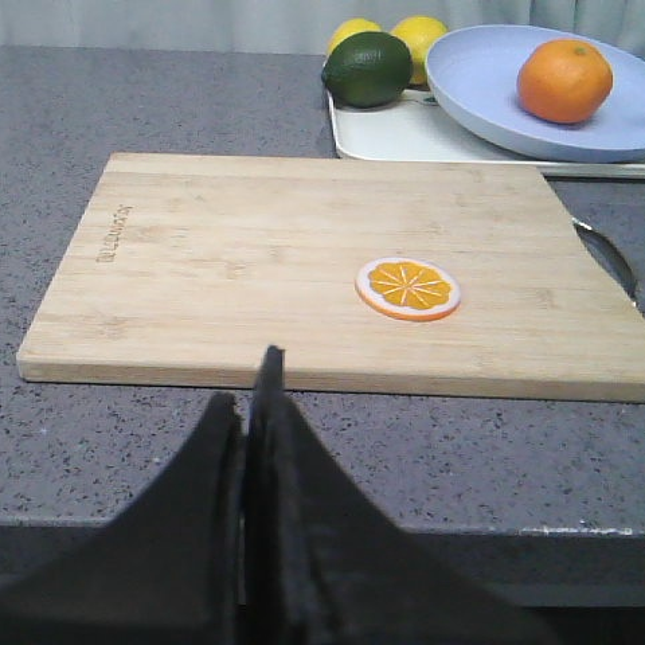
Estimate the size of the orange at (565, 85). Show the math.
Real size ≈ 7.3 cm
Edges: (565, 39), (565, 122)
Size in the image = 122 - 39 = 83 px
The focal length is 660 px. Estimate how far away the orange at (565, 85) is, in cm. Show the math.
Distance from the camera = focal length · real size / size in the image = 660 · 7.3 / 83 = 58.0 cm
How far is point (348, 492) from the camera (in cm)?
8.5
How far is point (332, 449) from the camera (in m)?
0.30
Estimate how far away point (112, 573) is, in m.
0.06
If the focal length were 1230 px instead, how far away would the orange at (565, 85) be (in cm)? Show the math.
Distance from the camera = focal length · real size / size in the image = 1230 · 7.3 / 83 = 108.2 cm
